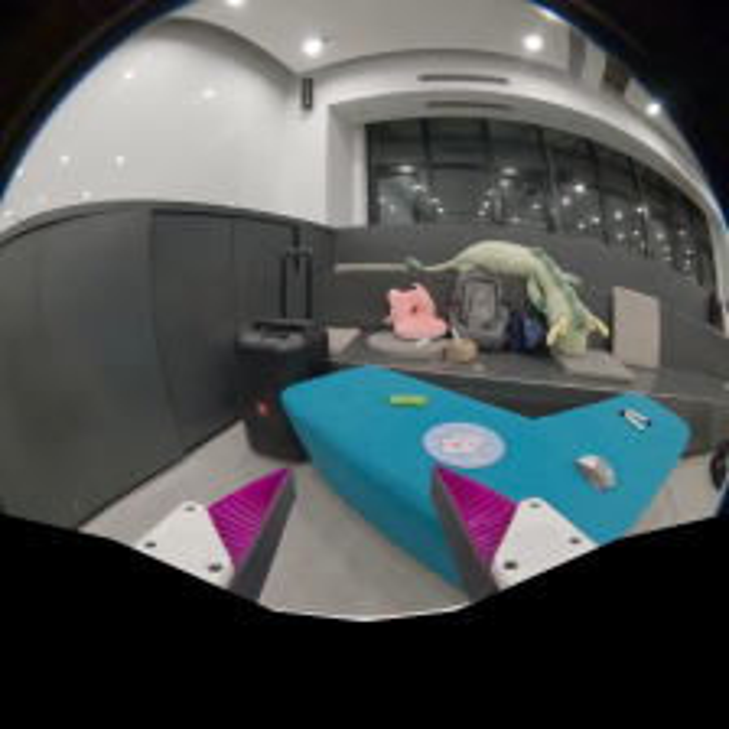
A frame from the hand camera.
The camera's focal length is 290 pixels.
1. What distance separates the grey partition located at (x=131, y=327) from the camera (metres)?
Its depth is about 0.78 m.
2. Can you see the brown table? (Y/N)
N
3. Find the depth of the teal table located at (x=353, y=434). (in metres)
Roughly 0.71 m.
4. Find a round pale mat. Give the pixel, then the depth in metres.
(x=463, y=444), 0.64 m
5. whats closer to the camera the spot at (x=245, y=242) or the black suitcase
The black suitcase, it seems.
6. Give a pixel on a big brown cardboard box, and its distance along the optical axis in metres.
I can't find the big brown cardboard box in this picture.
